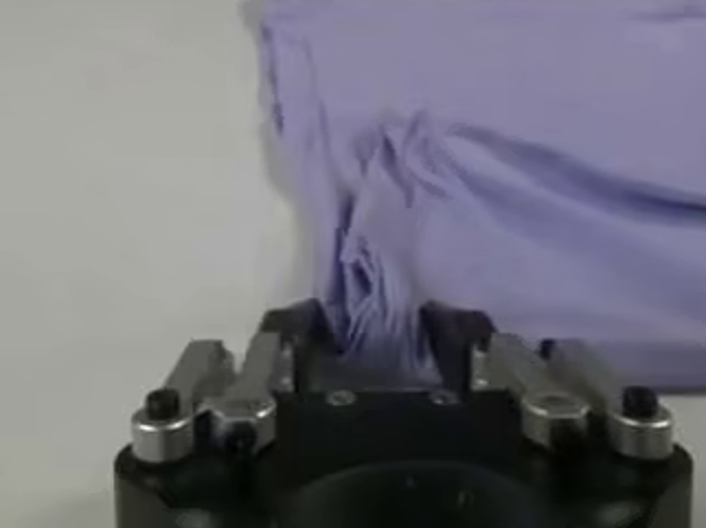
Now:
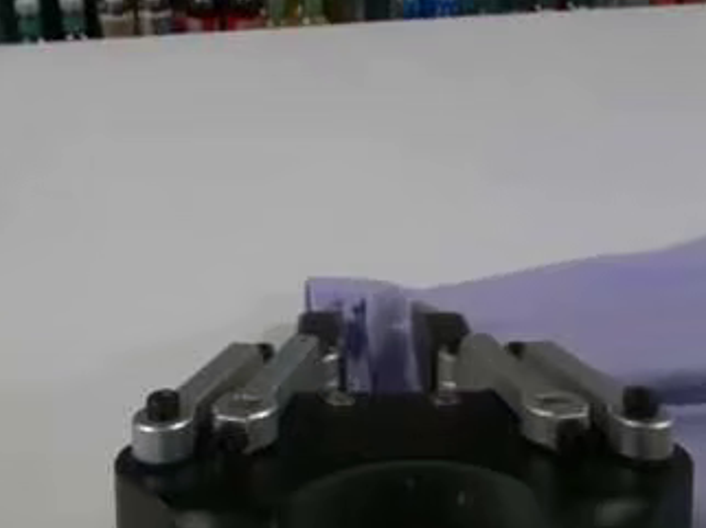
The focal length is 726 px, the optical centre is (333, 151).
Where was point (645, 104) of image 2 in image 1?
[649, 30]
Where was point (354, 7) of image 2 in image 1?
out of view
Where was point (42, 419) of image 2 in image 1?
[31, 225]
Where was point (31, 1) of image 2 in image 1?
out of view
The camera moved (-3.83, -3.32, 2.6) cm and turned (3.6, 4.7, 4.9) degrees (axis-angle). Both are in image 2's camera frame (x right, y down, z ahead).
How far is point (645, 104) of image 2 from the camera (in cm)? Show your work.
In image 1: (649, 30)
Lens distortion: small
With the camera's turn undone = (649, 30) rotated by (-3.6, -4.7, -4.9) degrees = (569, 56)
Shift in x = 569 − 645 = -76 px
Pixels from centre = 569 − 333 = 236 px
Depth = (focal length × move right − pixels from centre × move ahead) / shift = (726 × (-3.83) − 236 × 2.6) / (-76) = (-2780.58 − 613.6) / (-76) = -3394.18 / (-76) = 44.7 cm
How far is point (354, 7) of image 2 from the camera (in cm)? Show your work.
In image 1: out of view, so can't triangulate
Depth ≈ 130.4 cm
